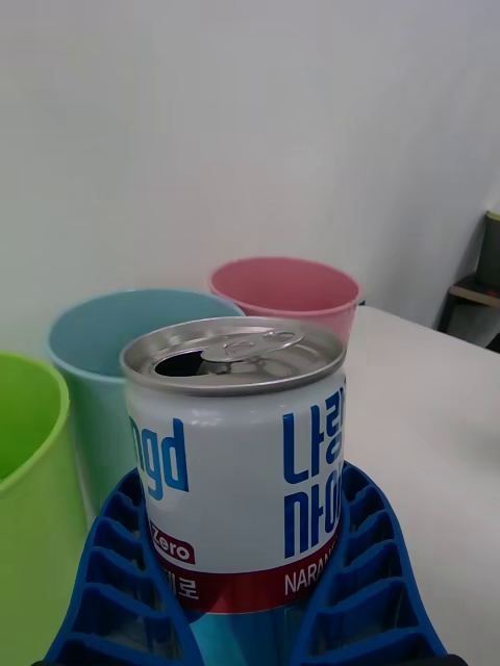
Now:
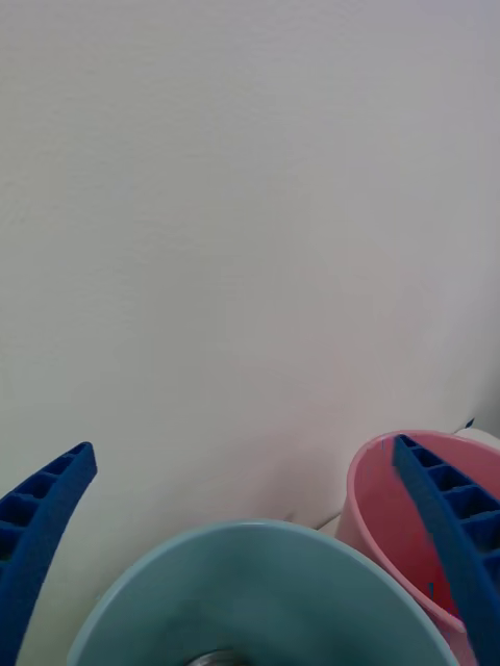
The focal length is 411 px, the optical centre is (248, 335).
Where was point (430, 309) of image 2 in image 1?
[289, 192]
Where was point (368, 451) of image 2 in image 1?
[232, 266]
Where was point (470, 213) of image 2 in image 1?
[304, 118]
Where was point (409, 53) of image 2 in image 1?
[221, 4]
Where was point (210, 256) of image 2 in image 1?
[108, 139]
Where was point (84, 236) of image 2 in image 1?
[29, 122]
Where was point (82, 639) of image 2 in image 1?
[57, 318]
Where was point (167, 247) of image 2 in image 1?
[79, 131]
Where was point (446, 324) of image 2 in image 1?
[307, 206]
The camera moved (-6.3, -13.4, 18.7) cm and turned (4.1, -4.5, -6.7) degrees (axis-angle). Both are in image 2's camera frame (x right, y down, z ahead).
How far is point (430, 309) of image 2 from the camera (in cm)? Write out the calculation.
Match in image 1: (289, 192)
Lens distortion: small
With the camera's turn undone = (289, 192) rotated by (-4.1, 4.5, 6.7) degrees = (335, 230)
Shift in x = 335 - 430 = -95 px
Pixels from centre = 335 - 248 = 87 px
Depth = (focal length * move right - pixels from centre * move ahead) / shift = (411 * (-6.3) - 87 * 18.7) / (-95) = (-2589.3 - 1626.9) / (-95) = -4216.2 / (-95) = 44.4 cm
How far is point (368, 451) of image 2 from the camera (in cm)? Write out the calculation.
Match in image 1: (232, 266)
Lens distortion: small
With the camera's turn undone = (232, 266) rotated by (-4.1, 4.5, 6.7) degrees = (271, 296)
Shift in y = 296 - 451 = -155 px
Pixels from centre = 296 - 335 = -39 px
Depth = (focal length * move down - pixels from centre * move ahead) / shift = (411 * (-13.4) - (-39) * 18.7) / (-155) = (-5507.4 - (-729.3)) / (-155) = -4778.1 / (-155) = 30.8 cm
